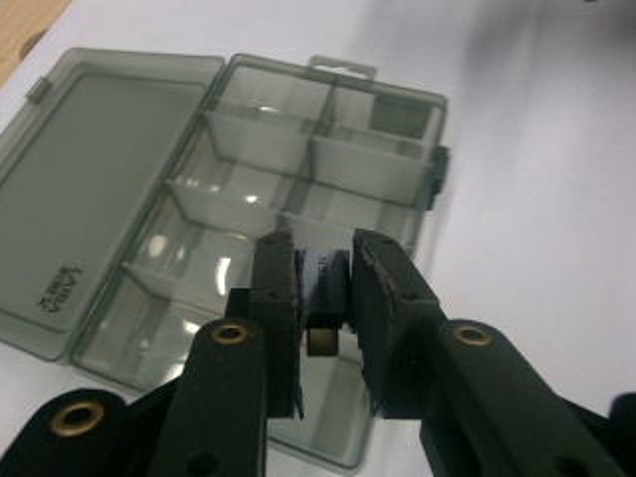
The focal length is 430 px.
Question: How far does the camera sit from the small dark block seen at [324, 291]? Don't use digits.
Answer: Nine centimetres.

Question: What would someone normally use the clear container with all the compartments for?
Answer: Sorting and storing small items

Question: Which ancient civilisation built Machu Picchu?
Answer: The Inca

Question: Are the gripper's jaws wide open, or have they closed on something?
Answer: Closed on a small object

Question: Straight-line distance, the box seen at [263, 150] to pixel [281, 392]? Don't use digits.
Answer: Nineteen centimetres.

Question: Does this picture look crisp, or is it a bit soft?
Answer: It looks a bit soft and grainy, without much fine detail.

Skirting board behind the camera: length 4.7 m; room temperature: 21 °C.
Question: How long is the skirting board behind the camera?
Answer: The skirting board is 4.7 m long.

